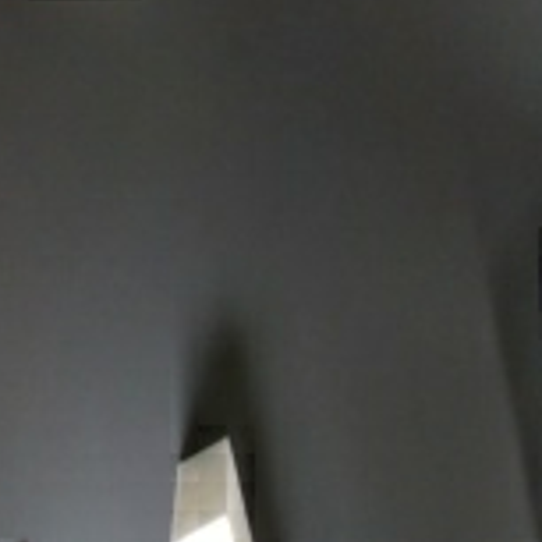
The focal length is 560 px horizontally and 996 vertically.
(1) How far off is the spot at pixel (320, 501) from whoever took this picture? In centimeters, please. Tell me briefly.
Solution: Around 22.2cm.
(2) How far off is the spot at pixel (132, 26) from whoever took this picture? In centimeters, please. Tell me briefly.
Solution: Around 18.5cm.
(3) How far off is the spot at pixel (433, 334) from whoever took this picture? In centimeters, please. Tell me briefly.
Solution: Around 21.2cm.
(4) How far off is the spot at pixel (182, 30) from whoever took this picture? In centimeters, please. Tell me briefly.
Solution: Around 18.6cm.
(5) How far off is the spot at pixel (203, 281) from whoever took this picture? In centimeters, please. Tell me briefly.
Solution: Around 20.3cm.
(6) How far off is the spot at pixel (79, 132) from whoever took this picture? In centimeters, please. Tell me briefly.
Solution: Around 19.0cm.
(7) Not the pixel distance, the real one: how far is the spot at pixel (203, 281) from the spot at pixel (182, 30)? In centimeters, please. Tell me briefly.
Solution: Best guess: 5.0cm.
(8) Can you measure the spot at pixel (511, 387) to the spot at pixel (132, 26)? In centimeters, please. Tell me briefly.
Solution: 15.7cm or so.
